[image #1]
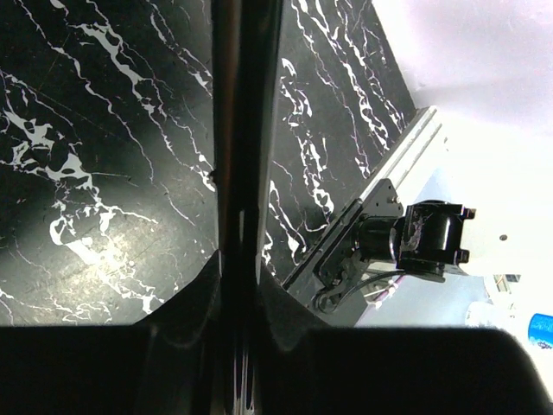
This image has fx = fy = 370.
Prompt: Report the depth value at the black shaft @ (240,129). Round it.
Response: 8 centimetres

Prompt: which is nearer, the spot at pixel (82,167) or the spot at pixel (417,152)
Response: The spot at pixel (82,167)

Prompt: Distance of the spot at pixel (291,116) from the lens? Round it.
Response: 45 centimetres

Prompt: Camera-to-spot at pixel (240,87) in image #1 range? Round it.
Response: 7 centimetres

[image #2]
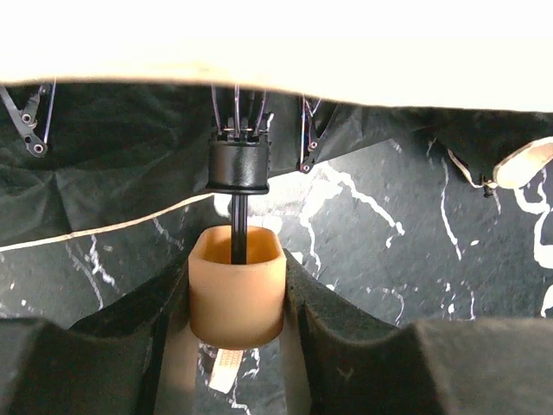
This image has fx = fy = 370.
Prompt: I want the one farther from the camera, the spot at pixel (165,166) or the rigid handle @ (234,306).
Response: The spot at pixel (165,166)

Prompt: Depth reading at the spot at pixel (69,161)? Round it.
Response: 13 centimetres

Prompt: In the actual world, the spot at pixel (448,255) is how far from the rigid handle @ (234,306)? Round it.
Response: 13 centimetres

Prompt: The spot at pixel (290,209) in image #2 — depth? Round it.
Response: 16 centimetres

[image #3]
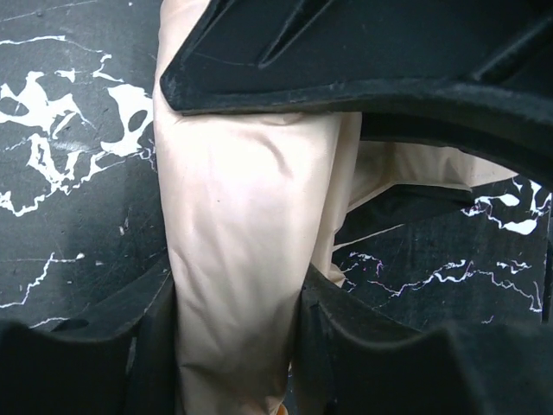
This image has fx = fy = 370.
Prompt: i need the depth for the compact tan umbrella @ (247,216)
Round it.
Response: 10 centimetres

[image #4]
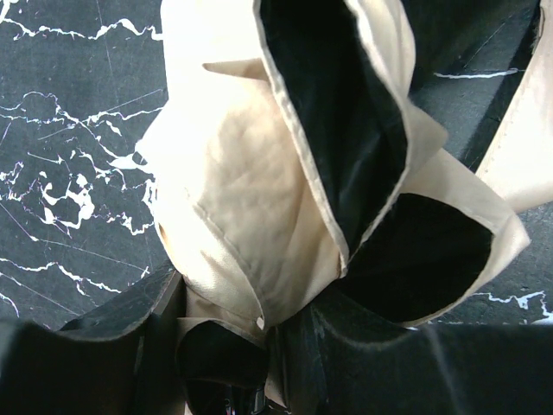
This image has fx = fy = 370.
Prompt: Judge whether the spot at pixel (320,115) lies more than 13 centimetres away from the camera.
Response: No

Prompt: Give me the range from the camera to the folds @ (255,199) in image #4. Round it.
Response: 9 centimetres

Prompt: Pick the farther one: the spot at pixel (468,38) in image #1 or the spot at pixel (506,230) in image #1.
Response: The spot at pixel (468,38) in image #1

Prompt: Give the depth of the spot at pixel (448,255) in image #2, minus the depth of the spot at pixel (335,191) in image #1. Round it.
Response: -31 centimetres

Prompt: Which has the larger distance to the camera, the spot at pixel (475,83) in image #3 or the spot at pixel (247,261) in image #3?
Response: The spot at pixel (247,261) in image #3

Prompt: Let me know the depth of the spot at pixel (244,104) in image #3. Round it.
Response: 9 centimetres

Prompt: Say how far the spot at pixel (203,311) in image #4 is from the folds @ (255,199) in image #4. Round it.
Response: 3 centimetres

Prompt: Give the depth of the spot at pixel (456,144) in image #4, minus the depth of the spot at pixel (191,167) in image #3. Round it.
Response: 3 centimetres

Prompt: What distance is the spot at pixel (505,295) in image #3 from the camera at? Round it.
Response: 22 centimetres

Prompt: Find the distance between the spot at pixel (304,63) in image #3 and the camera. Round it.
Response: 9 centimetres

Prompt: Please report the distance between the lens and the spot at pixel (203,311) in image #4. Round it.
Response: 9 centimetres

